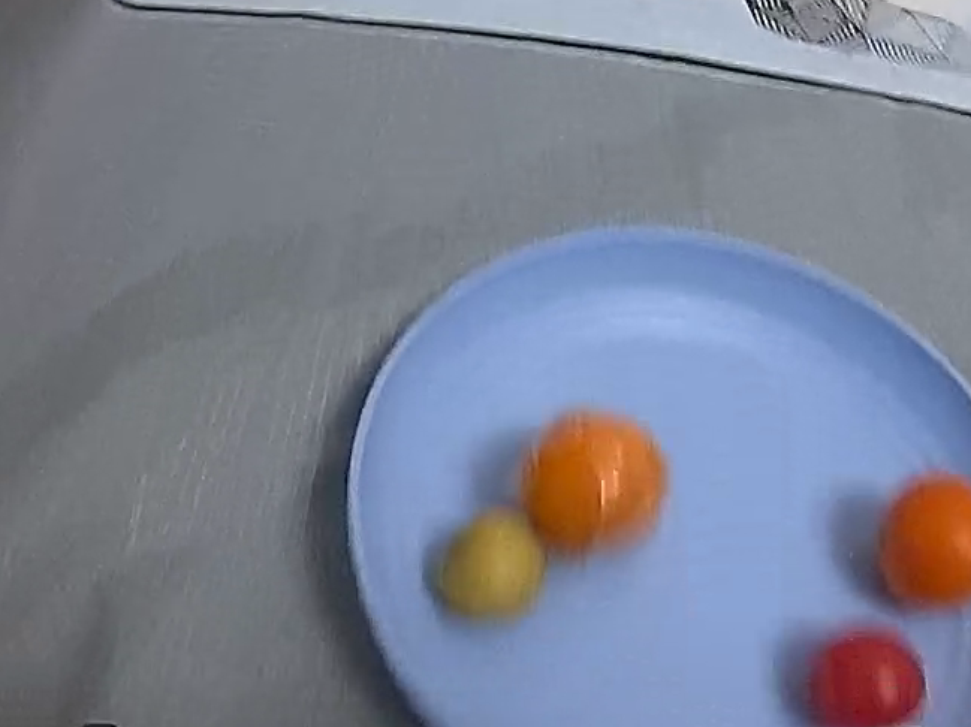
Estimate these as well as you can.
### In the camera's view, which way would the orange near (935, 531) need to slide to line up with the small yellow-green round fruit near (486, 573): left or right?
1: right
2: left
2

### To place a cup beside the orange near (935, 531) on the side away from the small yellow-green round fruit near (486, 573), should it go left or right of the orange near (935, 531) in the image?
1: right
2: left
1

